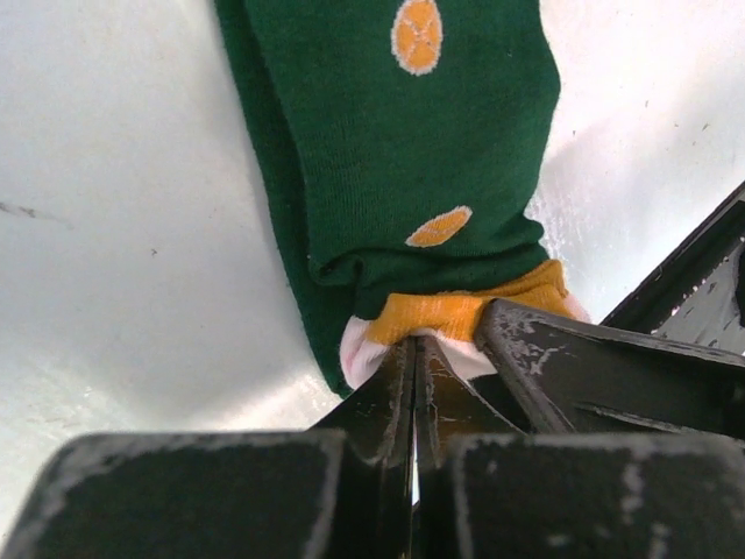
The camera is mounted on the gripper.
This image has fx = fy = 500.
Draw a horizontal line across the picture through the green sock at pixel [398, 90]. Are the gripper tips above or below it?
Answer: In the picture, the gripper tips are below the green sock at pixel [398, 90].
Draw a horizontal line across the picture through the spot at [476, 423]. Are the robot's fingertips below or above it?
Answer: In the picture, the robot's fingertips are above the spot at [476, 423].
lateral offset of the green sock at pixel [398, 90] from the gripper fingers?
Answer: Roughly 0.3 centimetres left for the green sock at pixel [398, 90].
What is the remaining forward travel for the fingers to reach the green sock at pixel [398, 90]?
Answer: Estimated 2.4 centimetres.
